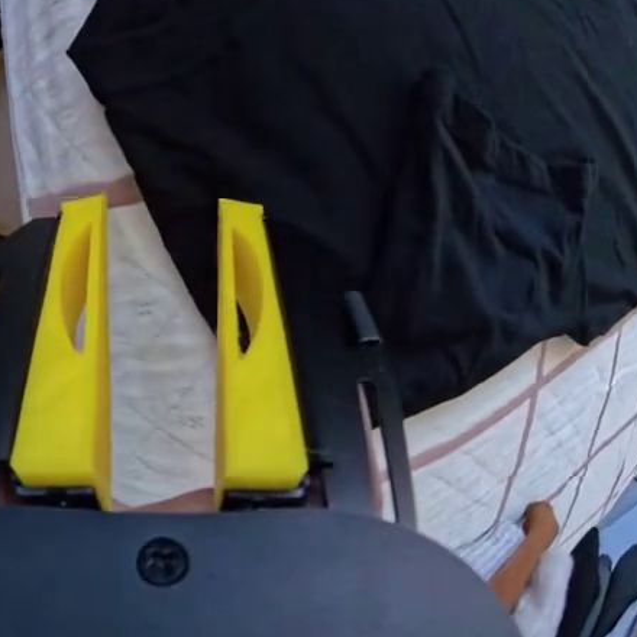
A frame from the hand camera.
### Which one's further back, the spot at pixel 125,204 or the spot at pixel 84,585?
The spot at pixel 125,204.

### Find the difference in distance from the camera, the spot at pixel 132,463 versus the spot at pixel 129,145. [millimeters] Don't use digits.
Fifty-four millimetres.

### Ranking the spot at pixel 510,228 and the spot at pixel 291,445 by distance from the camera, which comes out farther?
The spot at pixel 510,228.

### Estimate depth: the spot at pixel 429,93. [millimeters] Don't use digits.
Two hundred twenty-seven millimetres.

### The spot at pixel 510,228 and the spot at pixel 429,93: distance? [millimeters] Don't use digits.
One hundred nineteen millimetres.

